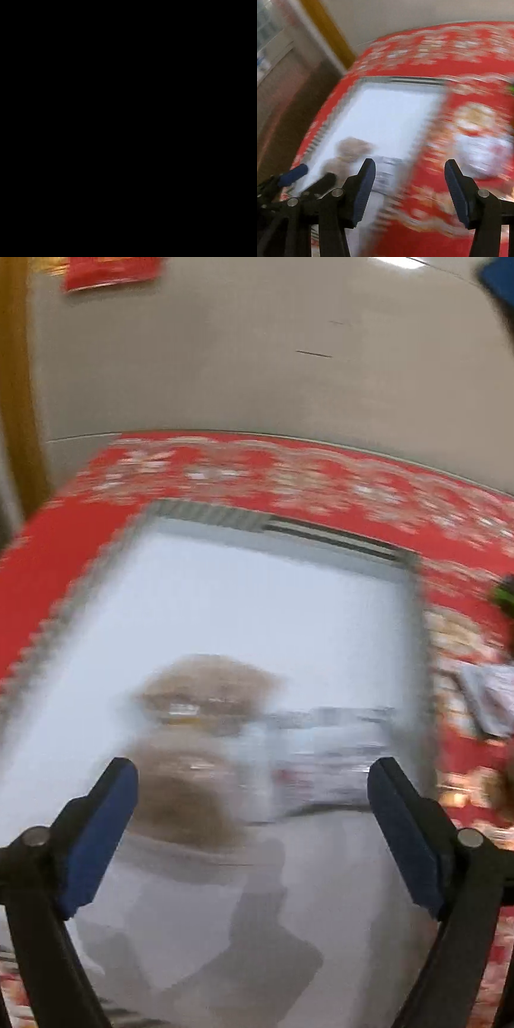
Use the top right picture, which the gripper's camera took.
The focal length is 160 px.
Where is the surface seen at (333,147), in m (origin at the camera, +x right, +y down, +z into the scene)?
(-0.112, 0.041, 0.328)

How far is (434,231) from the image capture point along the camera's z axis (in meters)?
0.159

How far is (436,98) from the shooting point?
26.8 cm

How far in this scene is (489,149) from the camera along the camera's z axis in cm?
16.3

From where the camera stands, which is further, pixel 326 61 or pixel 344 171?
pixel 326 61

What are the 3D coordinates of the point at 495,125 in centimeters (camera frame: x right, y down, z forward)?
(15.9, -0.4, 19.2)

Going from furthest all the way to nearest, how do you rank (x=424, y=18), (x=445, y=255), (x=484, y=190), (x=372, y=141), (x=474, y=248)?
(x=424, y=18)
(x=372, y=141)
(x=445, y=255)
(x=484, y=190)
(x=474, y=248)

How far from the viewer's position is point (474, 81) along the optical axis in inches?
9.98

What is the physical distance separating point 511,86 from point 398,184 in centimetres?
22.7

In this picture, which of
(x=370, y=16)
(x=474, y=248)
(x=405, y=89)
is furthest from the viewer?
(x=370, y=16)

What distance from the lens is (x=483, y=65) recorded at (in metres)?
0.263

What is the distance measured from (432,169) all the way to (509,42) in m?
0.367

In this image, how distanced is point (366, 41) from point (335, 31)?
16.5 cm

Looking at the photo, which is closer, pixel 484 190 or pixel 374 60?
pixel 484 190

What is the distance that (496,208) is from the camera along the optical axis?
2.14 inches

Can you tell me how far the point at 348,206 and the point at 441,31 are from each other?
0.526m

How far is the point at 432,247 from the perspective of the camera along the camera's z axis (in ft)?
0.485

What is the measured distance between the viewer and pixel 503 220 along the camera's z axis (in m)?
0.054

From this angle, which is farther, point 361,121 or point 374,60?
point 374,60

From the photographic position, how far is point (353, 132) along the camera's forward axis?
1.055ft

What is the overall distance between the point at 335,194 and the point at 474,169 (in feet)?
0.510

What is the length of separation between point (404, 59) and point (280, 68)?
486 mm

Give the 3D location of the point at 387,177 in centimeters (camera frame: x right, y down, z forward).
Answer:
(0.2, 6.6, 20.7)
